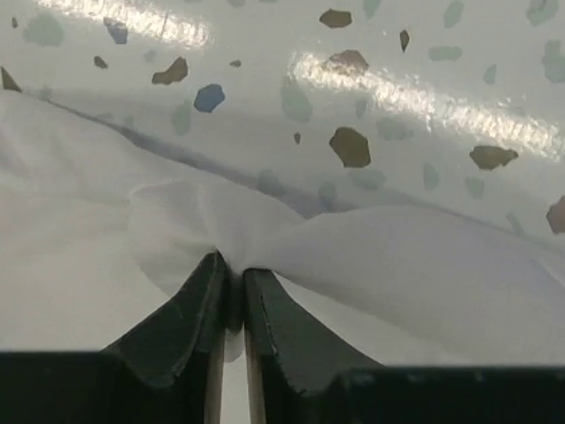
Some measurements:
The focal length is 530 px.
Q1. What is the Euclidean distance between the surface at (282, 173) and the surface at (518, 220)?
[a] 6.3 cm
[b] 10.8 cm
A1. b

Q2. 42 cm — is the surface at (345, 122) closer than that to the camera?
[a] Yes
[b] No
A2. a

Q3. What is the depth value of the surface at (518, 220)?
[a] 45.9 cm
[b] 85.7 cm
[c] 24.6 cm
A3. c

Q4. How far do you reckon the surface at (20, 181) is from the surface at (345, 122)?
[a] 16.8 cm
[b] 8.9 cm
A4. a

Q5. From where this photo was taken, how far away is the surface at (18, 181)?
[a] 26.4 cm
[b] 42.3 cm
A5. a

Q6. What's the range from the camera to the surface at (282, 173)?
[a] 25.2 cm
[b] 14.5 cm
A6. a

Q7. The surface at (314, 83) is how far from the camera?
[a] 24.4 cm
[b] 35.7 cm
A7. a

